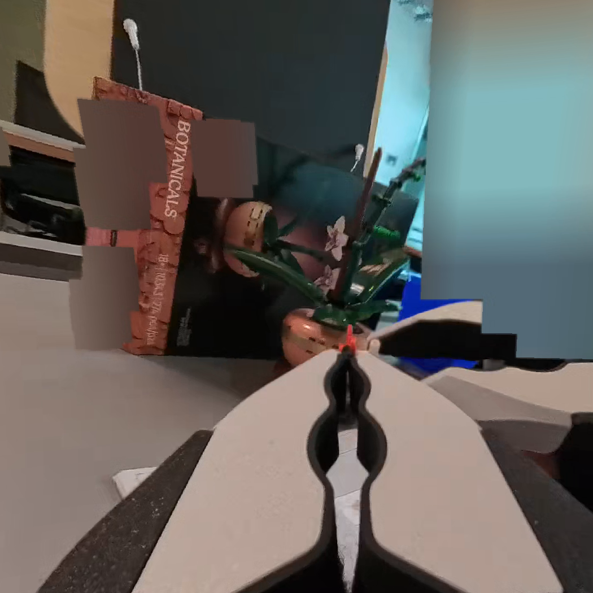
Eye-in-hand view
Operator: From where this photo was taken, how far away is the surface at [395, 220]?
Robot: 19.0 in
Operator: From where this photo was taken, how far away is the surface at [580, 390]?
Robot: 5.2 in
Operator: From where this photo was taken, how far away is the surface at [273, 527]?
Robot: 2.7 in
Operator: From where this photo was taken, how far away is the surface at [166, 543]?
Robot: 2.7 in
Operator: From where this photo was taken, how far away is the surface at [244, 439]?
Robot: 3.6 in
Operator: From where this photo was taken, how far away is the surface at [374, 350]?
Robot: 6.3 in
Operator: Tell me the distance from the camera to the surface at [174, 321].
Robot: 15.7 in
